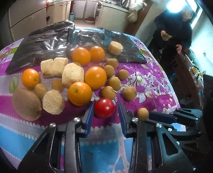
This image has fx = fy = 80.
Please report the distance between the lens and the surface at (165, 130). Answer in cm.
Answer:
The surface at (165, 130) sits about 5.3cm away.
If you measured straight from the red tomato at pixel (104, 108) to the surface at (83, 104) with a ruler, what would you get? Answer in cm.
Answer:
Around 3.0cm, point to point.
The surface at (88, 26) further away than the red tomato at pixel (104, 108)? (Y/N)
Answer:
Y
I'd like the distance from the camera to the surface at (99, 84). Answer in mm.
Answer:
I'd estimate 130mm.
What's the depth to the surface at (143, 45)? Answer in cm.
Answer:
32.0cm or so.
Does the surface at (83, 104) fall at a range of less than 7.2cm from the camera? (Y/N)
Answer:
N
